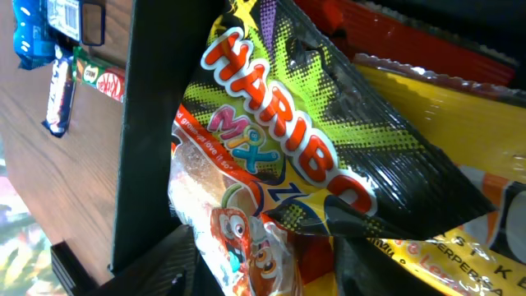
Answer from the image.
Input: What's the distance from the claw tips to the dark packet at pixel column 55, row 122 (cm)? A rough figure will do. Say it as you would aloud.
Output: thirty-eight centimetres
